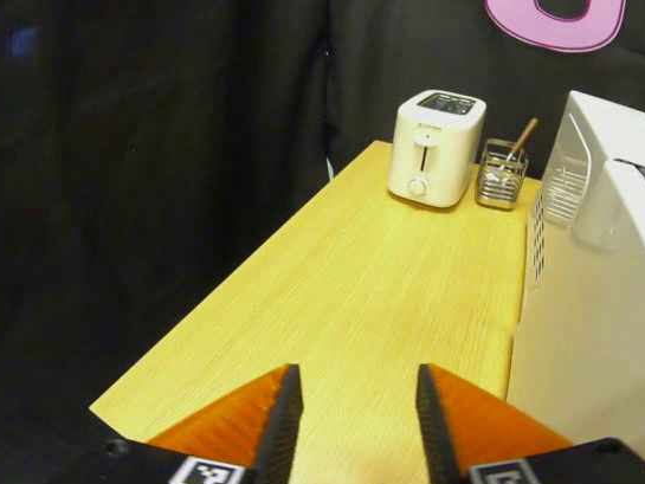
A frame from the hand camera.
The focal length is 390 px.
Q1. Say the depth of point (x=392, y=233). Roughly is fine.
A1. Roughly 0.50 metres.

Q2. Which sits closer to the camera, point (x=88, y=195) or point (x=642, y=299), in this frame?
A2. Point (x=642, y=299).

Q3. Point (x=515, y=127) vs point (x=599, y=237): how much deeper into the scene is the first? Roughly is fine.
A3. Roughly 0.46 metres.

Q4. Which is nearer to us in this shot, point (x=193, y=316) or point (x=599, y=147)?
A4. Point (x=599, y=147).

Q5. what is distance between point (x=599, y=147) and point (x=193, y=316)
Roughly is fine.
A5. Roughly 0.42 metres.

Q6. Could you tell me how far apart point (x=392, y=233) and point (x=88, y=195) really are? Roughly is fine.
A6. Roughly 0.41 metres.

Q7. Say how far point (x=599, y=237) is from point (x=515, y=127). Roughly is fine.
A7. Roughly 0.57 metres.

